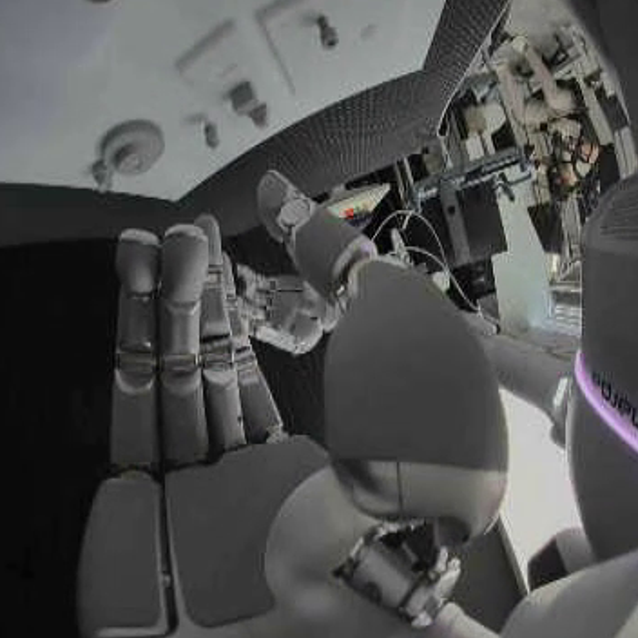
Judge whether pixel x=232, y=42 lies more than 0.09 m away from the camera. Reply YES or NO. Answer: YES
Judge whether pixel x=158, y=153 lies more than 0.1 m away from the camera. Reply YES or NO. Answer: YES
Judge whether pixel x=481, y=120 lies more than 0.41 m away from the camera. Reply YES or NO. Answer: YES
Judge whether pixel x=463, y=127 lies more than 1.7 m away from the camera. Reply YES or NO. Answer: NO
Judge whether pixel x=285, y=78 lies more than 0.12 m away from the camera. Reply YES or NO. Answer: YES
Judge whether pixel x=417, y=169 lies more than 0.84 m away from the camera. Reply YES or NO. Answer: YES
